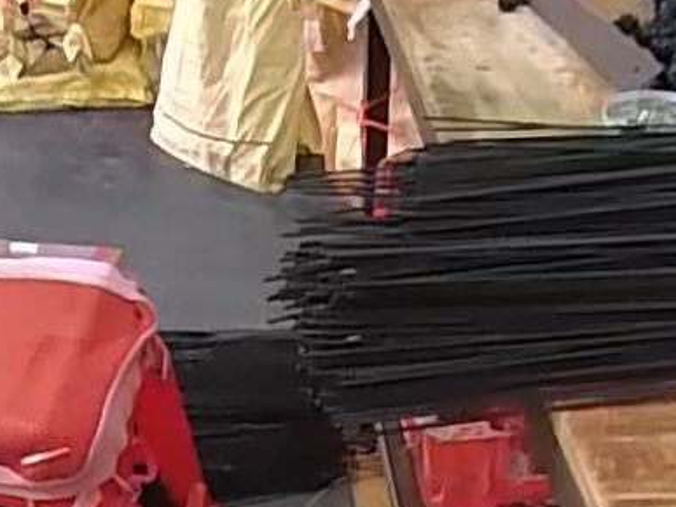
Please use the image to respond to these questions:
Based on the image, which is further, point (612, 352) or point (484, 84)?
point (484, 84)

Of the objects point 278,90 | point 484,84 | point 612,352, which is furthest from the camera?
point 278,90

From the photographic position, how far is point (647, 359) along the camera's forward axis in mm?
540

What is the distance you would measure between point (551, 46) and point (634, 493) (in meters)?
0.554

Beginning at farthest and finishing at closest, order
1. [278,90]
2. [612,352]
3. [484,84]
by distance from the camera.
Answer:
[278,90] > [484,84] > [612,352]

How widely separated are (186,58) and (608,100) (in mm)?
1398

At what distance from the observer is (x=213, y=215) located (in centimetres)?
201.3

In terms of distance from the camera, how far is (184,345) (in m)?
1.570

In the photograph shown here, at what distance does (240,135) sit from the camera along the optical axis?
2.076 metres

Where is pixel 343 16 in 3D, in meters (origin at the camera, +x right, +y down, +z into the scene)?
(0.006, -0.287, 1.261)

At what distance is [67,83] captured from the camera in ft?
7.581

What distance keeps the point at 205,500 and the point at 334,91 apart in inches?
22.83

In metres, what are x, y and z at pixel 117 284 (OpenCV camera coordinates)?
(-0.233, 0.033, 1.066)

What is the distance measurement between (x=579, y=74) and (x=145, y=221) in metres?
1.268

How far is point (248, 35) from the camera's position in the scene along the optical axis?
2.026 meters

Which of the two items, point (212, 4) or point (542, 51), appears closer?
point (542, 51)

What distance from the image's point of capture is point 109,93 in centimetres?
235.3

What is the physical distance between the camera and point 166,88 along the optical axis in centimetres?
213.5

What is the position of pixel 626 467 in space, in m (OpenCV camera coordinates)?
(0.140, 0.104, 0.487)

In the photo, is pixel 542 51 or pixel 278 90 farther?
pixel 278 90

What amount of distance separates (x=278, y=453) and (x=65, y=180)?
3.001 ft

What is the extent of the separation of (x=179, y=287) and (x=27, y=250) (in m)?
0.727

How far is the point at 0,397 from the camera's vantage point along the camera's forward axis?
90.6 cm
